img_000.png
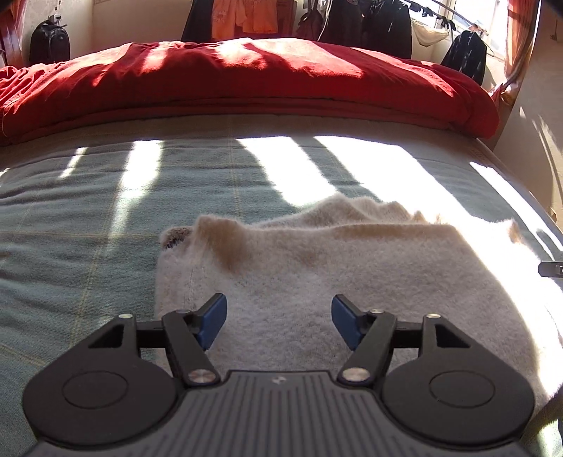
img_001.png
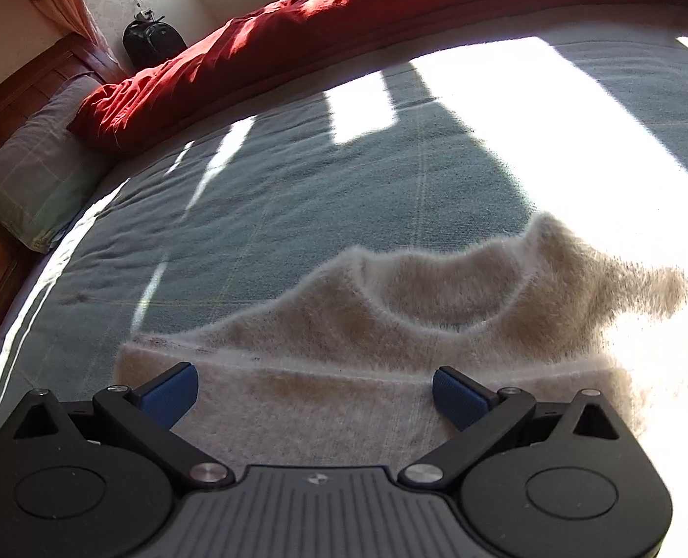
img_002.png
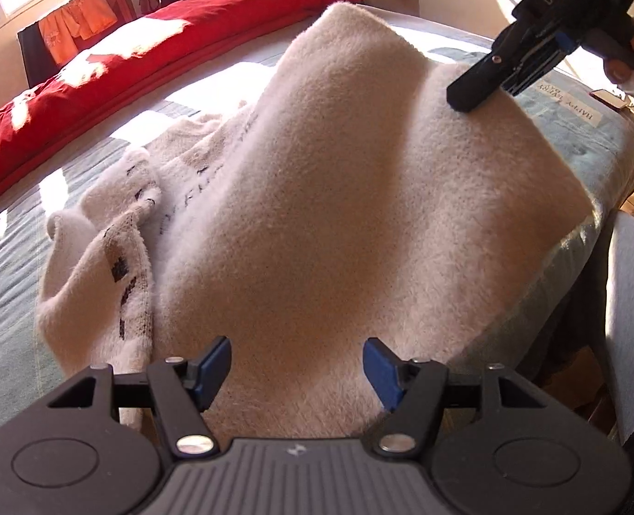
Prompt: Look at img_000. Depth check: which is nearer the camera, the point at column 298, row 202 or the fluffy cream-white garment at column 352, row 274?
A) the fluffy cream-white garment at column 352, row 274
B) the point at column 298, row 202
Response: A

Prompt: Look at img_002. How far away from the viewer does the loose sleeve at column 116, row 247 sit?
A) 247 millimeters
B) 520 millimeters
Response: A

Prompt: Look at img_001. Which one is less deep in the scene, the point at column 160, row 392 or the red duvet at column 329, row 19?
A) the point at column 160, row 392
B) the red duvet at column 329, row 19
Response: A

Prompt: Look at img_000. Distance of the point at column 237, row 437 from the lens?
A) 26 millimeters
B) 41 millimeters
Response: B

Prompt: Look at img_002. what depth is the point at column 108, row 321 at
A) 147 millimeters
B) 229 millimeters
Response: B

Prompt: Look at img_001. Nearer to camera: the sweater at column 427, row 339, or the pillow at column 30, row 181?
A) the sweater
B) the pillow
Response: A

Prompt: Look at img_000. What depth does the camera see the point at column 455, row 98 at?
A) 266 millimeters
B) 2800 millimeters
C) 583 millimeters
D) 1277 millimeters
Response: C

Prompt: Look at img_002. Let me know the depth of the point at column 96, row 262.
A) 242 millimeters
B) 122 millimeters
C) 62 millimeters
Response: A

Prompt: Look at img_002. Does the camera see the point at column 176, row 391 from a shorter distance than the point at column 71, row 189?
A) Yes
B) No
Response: A

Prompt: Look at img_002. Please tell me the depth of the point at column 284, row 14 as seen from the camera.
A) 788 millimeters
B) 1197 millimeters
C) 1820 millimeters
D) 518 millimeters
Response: A

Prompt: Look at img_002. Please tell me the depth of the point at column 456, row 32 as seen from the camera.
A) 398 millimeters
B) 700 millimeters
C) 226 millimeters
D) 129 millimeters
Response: B

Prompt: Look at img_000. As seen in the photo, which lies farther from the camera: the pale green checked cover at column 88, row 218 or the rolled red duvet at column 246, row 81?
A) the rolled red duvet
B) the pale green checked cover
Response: A

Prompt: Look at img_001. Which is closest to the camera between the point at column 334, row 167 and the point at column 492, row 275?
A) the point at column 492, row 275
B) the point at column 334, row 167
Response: A

